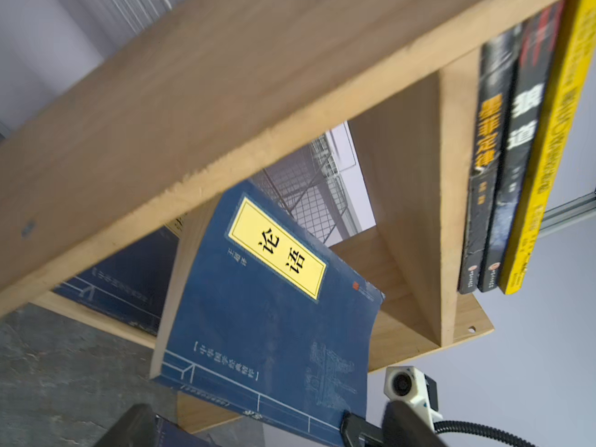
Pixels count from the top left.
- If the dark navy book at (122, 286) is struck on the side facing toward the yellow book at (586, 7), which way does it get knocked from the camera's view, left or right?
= left
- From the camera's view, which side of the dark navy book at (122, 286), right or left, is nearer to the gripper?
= right
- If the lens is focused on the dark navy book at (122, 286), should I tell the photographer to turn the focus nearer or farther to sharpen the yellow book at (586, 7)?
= nearer
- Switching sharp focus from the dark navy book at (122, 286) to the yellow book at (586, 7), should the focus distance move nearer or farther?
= nearer
